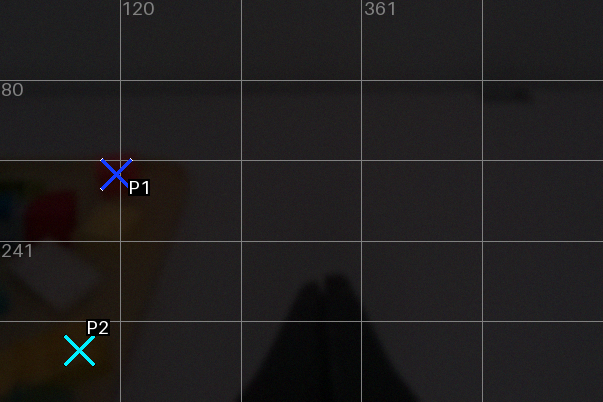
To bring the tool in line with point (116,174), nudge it left.
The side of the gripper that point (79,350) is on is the left.
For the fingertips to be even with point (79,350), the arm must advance 106 mm.
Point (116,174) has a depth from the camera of 386 mm.
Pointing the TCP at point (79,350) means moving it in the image down.
